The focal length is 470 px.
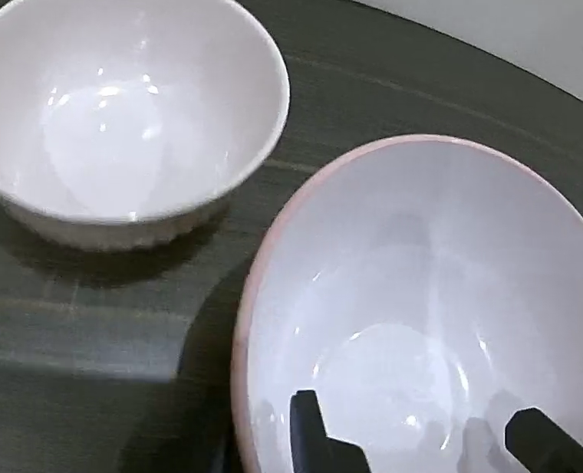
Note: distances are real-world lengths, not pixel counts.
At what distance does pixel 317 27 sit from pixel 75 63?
0.457 feet

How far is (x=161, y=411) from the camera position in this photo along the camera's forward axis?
0.461ft

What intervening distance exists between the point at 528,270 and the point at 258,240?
0.102m

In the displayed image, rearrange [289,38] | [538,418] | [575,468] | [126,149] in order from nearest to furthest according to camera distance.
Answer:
1. [575,468]
2. [538,418]
3. [126,149]
4. [289,38]

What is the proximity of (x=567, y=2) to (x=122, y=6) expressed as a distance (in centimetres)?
29.1

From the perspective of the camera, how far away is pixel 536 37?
29.3cm

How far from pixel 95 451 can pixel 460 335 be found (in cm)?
13.6

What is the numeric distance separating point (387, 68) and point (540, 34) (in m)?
0.149

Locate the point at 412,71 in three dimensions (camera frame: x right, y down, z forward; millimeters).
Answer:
(70, -95, 255)

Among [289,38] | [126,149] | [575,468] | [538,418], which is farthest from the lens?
[289,38]

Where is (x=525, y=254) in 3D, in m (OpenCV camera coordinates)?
(0.084, 0.005, 0.155)

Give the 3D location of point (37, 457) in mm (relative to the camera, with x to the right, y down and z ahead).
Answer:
(-79, 68, 120)

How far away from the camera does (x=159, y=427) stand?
0.453 feet

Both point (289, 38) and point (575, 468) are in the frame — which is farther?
point (289, 38)

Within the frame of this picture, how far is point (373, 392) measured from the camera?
158 mm

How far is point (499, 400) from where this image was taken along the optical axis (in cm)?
16.5

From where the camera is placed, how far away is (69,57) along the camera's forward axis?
14.8 centimetres

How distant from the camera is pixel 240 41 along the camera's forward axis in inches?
5.62

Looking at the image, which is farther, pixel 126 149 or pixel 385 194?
pixel 126 149

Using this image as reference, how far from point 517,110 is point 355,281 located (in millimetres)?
208

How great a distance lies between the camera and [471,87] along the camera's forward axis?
0.272 metres

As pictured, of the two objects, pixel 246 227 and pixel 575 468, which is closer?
pixel 575 468

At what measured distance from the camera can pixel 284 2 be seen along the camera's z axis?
0.242m
